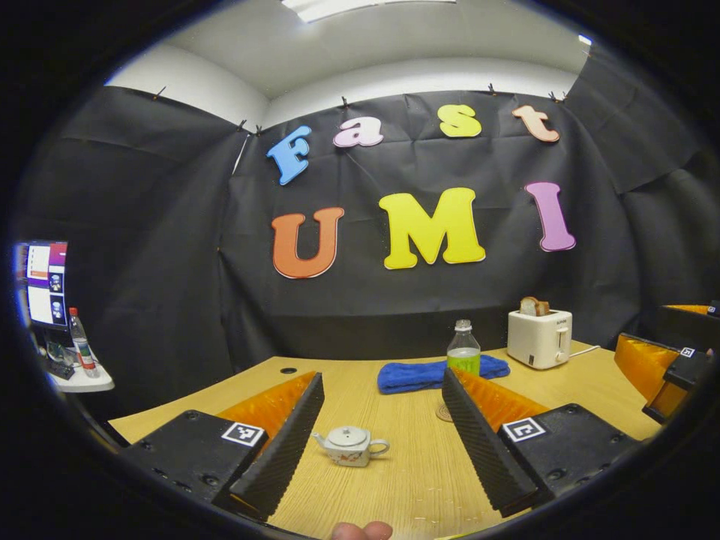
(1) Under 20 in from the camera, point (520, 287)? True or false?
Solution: false
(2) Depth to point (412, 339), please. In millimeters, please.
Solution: The camera is 730 mm from point (412, 339).
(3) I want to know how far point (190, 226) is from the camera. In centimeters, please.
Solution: Somewhere near 81 cm.
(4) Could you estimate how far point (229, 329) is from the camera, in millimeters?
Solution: Maybe 886 mm.
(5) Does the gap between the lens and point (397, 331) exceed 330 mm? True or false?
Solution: true
